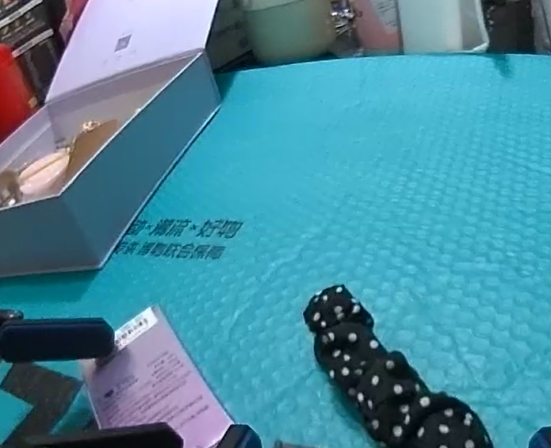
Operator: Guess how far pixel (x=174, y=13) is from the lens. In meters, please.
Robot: 0.469 m.
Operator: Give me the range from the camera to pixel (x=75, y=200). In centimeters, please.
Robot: 28.6 cm.
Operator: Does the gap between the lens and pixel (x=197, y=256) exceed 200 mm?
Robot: Yes.
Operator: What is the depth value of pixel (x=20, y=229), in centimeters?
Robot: 30.5 cm.
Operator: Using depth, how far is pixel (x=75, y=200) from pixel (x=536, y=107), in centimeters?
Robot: 30.4 cm.
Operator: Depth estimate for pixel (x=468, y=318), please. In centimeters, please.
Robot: 18.4 cm.
